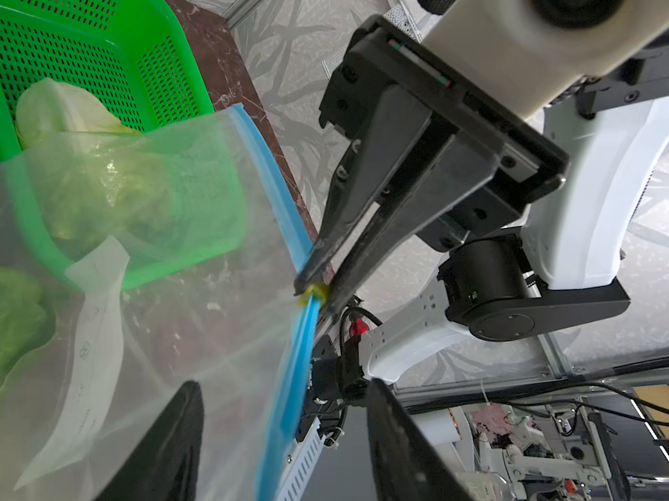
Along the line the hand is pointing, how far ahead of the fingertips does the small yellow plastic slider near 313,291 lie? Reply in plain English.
The small yellow plastic slider near 313,291 lies ahead of the gripper tips, along the gripper axis, by 3.4 cm.

